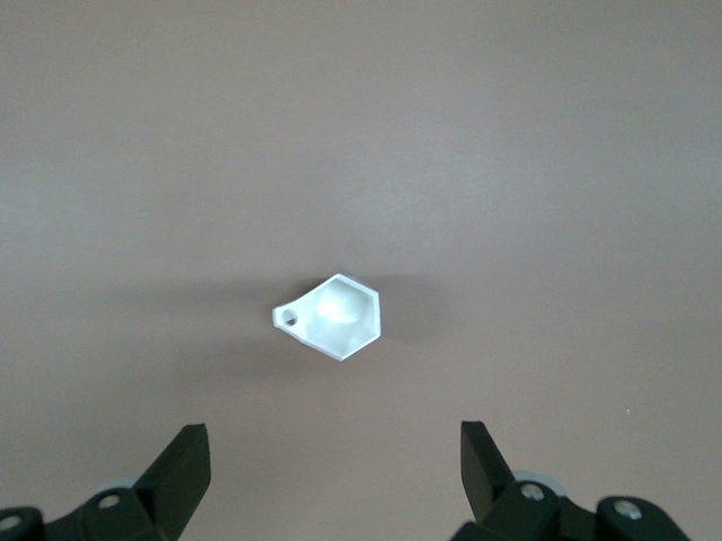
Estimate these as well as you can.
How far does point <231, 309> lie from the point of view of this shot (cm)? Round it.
53

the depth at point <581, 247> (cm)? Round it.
53

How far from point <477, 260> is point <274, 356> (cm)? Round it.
28

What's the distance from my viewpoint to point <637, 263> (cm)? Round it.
53

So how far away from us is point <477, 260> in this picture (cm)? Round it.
53

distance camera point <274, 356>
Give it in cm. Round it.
54

